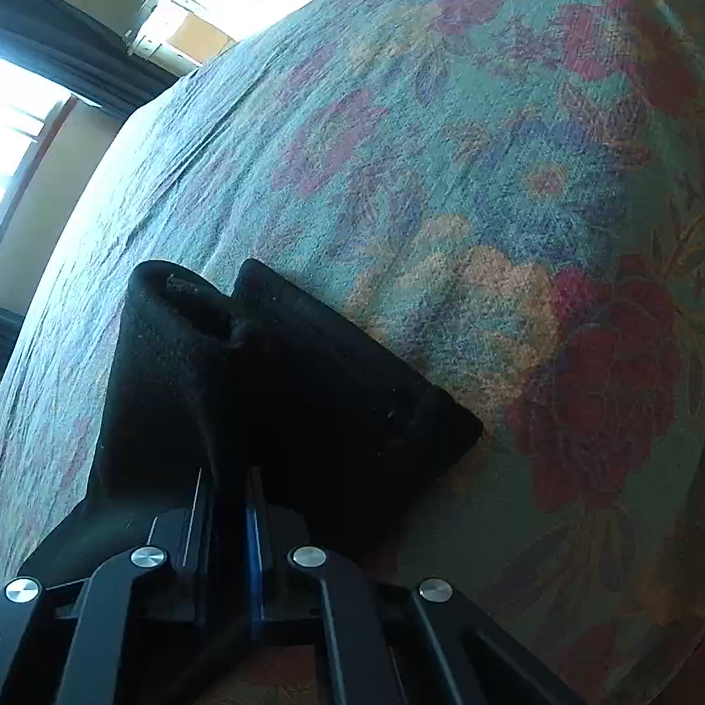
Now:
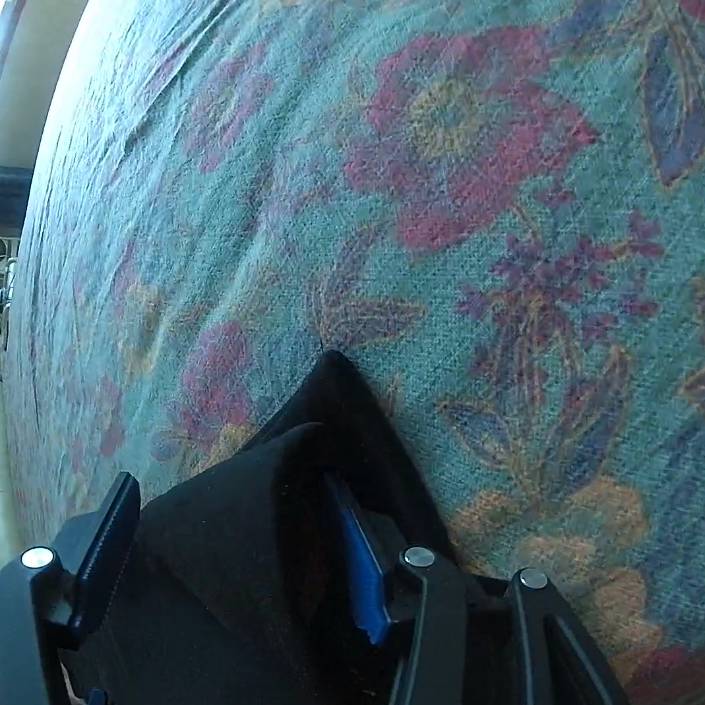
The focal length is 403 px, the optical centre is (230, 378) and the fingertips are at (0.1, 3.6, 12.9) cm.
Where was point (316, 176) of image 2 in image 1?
[255, 194]
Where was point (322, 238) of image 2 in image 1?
[258, 220]
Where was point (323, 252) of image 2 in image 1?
[257, 226]
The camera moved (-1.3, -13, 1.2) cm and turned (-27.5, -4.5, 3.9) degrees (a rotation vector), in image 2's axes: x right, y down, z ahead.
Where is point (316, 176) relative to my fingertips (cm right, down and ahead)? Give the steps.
In image 1: (255, 194)
Lens distortion: large, but it mostly cancels out here
Without the rotation = (255, 194) rotated by (27.5, 4.5, -3.9) degrees = (280, -146)
Disparity in y = -146 - 176 = -322 px
Pixels from centre = -146 - 378 = -524 px
Depth = (focal length * move down - pixels from centre * move ahead) / disparity = (403 * (-13) - (-524) * 1.2) / (-322) = (-5239 - (-628.8)) / (-322) = -4610.2 / (-322) = 14.3 cm
Right of the camera ~ 3.4 cm
Down from the camera ~ -8.0 cm
From the fingertips = (right, down, depth) - fingertips = (3.4, -8.0, 14.3) - (0.1, 3.6, 12.9) = (3.3, -11.6, 1.4) cm
Between the fingers? no
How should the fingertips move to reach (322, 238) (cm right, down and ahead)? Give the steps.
In image 1: (258, 220)
Lens distortion: small
Without the rotation = (258, 220) rotated by (27.5, 4.5, -3.9) degrees = (285, -92)
Disparity in y = -92 - 238 = -330 px
Pixels from centre = -92 - 378 = -470 px
Depth = (focal length * move down - pixels from centre * move ahead) / disparity = (403 * (-13) - (-470) * 1.2) / (-330) = (-5239 - (-564)) / (-330) = -4675 / (-330) = 14.2 cm
Right of the camera ~ 3.5 cm
Down from the camera ~ -5.3 cm
From the fingertips = (right, down, depth) - fingertips = (3.5, -5.3, 14.2) - (0.1, 3.6, 12.9) = (3.4, -8.9, 1.3) cm
Between the fingers? no
